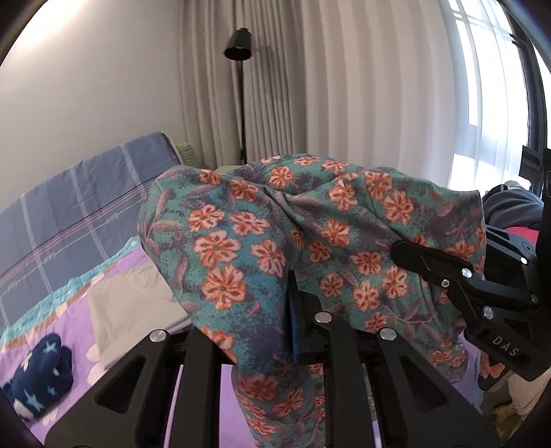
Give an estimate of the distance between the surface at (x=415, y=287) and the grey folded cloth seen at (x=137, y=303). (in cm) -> About 48.8 cm
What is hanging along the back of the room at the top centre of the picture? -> Pale, floor-length curtains.
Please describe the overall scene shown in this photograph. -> Black gripper jaws hold up a dark fabric with an orange floral print in a room that appears to be a bedroom. Beneath it is a surface covered in lilac and light blue patterned fabric, with a beige piece of cloth and a navy patterned item lying on it. Pale curtains, a window and a black lamp are visible in the background.
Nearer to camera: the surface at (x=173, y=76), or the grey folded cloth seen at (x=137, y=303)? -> The grey folded cloth seen at (x=137, y=303)
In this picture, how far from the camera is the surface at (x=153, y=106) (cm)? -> About 105.0 cm
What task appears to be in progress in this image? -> A piece of floral fabric is being lifted and handled with grippers, possibly in order to fold or spread it.
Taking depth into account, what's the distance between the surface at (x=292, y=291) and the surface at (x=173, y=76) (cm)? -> About 162.4 cm
